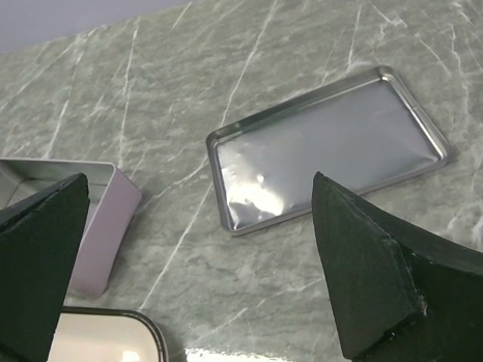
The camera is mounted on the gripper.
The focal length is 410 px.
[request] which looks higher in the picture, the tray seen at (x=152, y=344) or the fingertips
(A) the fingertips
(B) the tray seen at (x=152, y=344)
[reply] (A) the fingertips
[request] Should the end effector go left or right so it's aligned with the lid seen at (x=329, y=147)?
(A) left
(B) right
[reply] (B) right
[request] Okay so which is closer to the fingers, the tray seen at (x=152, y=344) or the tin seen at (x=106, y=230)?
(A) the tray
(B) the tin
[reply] (A) the tray
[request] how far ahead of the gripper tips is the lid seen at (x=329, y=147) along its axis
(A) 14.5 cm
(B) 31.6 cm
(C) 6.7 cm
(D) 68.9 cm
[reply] (A) 14.5 cm
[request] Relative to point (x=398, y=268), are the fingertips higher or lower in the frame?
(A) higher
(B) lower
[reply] (A) higher
